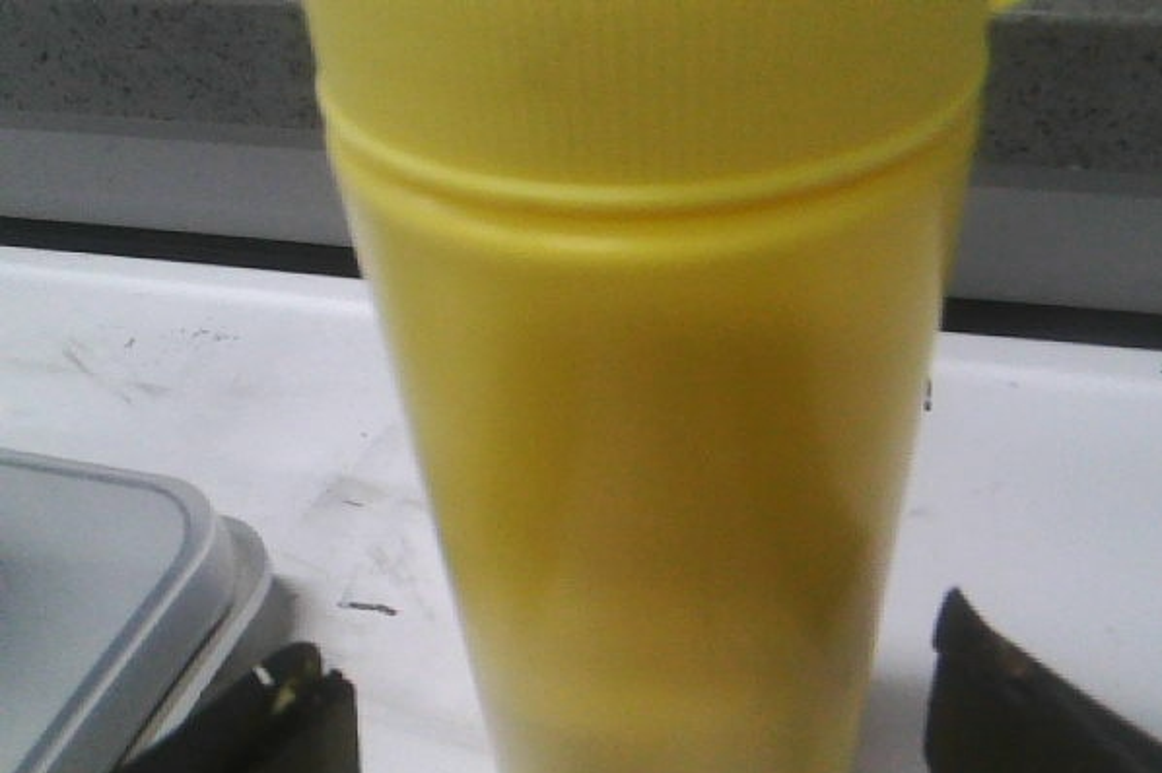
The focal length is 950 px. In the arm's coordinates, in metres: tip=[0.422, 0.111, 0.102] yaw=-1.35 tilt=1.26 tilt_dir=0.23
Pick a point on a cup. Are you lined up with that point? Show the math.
Cup: at (653, 224)
Spot straight below the gripper: (640, 705)
Offset right in the picture ≈ 0.005 m
Offset up in the picture ≈ 0.000 m
Picture right, in the arm's axes = (cos(yaw), sin(yaw)) = (cos(-1.35), sin(-1.35)) = (0.219, -0.976)
Picture up, in the arm's axes = (-sin(yaw), cos(yaw)) = (0.976, 0.219)
Move = offset right × picture right + offset up × picture up = 0.005 × (0.219, -0.976) + 0.000 × (0.976, 0.219) = (0.001, -0.005) m
New position = tip + move = (0.422, 0.111) + (0.001, -0.005) = (0.423, 0.106) m
Length of the move = √(0.001² + (-0.005)²) = 0.005 m
Lined up (within 0.02 m)? 0.005 < 0.02, so yes
